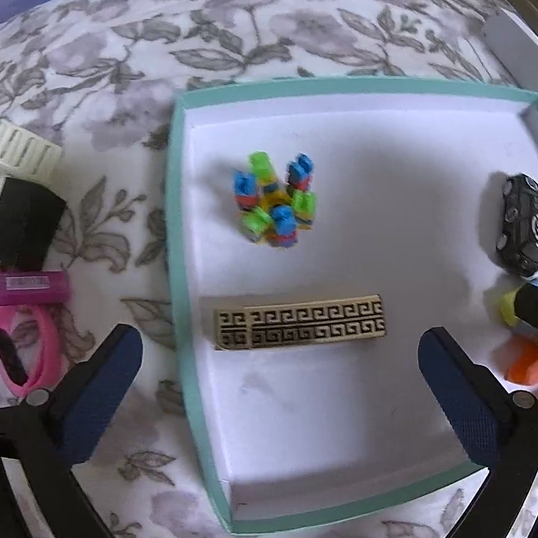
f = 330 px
**If you stuck a marker halfway between the black toy car and the purple lighter, which side of the marker would the purple lighter be on, right or left?**
left

**If the frame were rotated by two half-turns, where would the purple lighter sit relative to the gold patterned bar, right or left?**
left

**If a visual-servo error is the gold patterned bar's pixel position minus the black toy car's, does the x part of that error point right or left?**
left

